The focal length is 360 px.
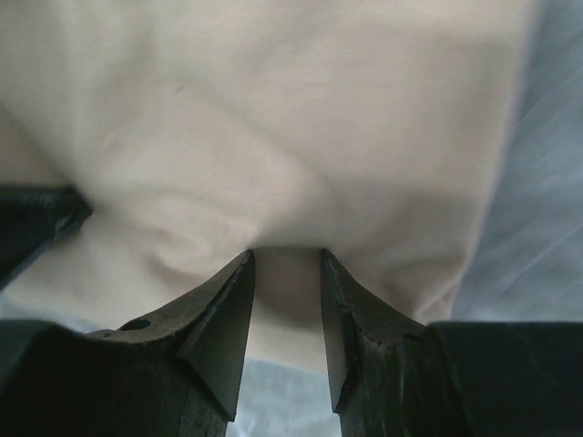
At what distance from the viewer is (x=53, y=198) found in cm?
16.4

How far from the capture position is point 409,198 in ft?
0.414

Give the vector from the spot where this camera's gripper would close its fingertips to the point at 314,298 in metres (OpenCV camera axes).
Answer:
(0.012, 0.016, 0.004)

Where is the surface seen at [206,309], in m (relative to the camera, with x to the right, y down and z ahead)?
(-0.023, 0.023, 0.088)

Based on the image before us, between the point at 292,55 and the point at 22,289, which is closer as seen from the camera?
the point at 292,55

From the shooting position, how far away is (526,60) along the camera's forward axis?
109 millimetres

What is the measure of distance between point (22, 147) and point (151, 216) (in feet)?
0.255

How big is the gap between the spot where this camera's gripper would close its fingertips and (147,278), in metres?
0.077

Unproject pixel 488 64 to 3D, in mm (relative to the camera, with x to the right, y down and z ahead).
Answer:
(57, -46, 106)

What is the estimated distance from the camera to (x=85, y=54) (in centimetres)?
14.3

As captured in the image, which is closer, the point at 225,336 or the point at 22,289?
the point at 225,336

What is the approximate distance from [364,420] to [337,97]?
93mm

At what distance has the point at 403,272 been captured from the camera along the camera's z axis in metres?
0.140

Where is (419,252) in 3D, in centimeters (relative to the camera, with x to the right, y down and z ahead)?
(4.5, 1.4, 13.5)

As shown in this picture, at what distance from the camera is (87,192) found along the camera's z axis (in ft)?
0.560

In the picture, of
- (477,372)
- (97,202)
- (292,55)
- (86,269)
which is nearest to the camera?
(477,372)

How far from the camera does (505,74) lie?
0.356 ft

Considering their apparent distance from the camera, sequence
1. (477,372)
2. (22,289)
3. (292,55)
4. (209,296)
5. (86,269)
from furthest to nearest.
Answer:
(22,289)
(86,269)
(292,55)
(209,296)
(477,372)

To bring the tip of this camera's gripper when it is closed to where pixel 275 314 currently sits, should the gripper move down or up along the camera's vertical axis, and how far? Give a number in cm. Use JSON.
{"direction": "down", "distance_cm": 2.5}

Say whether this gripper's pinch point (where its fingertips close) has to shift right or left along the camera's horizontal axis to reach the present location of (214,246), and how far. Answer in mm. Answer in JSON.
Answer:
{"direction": "left", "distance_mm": 31}

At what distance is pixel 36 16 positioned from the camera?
0.145 meters

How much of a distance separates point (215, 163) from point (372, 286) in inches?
3.15

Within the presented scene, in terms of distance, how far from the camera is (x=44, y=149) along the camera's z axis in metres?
0.172

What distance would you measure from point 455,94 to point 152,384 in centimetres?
11.1

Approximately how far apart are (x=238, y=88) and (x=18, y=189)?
110mm

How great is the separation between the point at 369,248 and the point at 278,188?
0.042 meters

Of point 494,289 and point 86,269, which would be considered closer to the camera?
point 494,289
